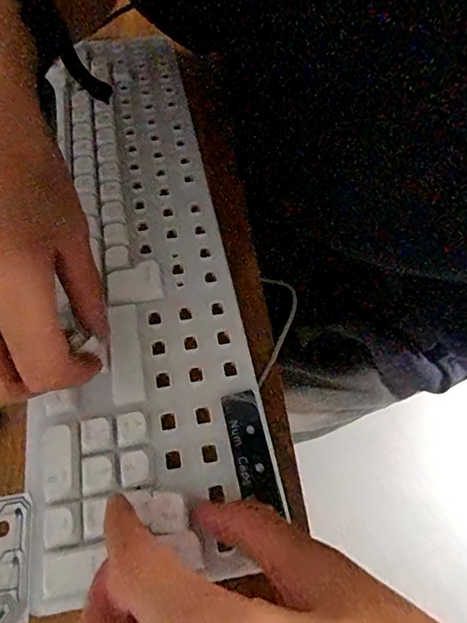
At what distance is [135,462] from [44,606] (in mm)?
68

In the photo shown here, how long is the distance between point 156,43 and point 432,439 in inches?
19.01

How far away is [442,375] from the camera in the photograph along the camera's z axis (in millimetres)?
449

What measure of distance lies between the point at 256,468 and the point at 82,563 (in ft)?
0.297

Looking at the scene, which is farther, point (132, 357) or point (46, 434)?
point (132, 357)

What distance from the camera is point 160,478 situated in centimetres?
22.5

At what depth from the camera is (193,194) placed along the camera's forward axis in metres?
0.300

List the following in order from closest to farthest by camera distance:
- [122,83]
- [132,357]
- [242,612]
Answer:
[242,612] → [132,357] → [122,83]

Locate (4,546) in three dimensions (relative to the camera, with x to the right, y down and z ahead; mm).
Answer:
(-109, 109, 206)

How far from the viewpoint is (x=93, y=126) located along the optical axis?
0.319 m

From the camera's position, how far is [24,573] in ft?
0.664

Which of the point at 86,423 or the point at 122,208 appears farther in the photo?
the point at 122,208

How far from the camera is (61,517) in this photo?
21.0 centimetres

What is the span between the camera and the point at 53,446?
221 millimetres

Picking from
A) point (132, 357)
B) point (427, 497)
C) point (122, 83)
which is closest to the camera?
point (132, 357)

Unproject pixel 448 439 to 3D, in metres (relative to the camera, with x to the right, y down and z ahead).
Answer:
(0.210, 0.122, 0.470)

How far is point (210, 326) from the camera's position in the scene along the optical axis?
0.259 m

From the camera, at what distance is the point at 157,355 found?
0.813ft

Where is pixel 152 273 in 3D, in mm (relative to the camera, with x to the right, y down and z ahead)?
(-54, -26, 268)

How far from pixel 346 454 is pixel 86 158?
0.402 m

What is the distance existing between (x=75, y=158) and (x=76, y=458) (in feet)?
0.694

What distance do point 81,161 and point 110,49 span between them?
152 mm
